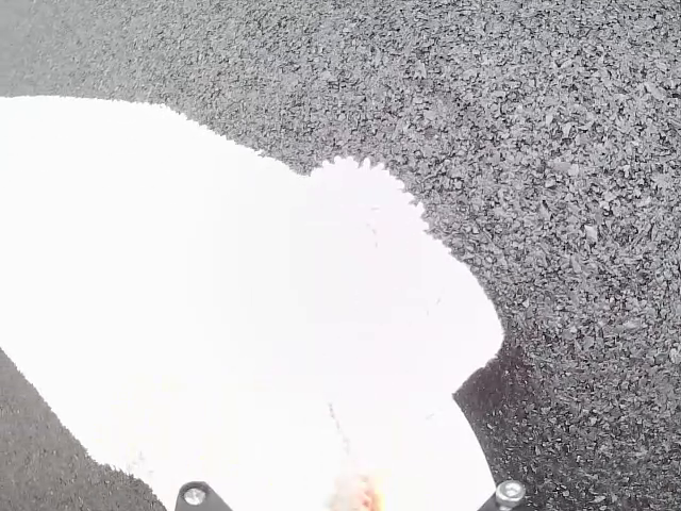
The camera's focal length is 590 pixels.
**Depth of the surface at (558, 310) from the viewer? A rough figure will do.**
Somewhere near 11 cm.

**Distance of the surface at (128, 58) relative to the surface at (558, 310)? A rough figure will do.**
Somewhere around 18 cm.

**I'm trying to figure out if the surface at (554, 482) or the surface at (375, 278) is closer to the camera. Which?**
The surface at (554, 482) is closer to the camera.

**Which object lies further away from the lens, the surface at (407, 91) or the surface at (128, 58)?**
My answer is the surface at (128, 58).

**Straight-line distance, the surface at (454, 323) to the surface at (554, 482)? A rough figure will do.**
Roughly 4 cm in a straight line.

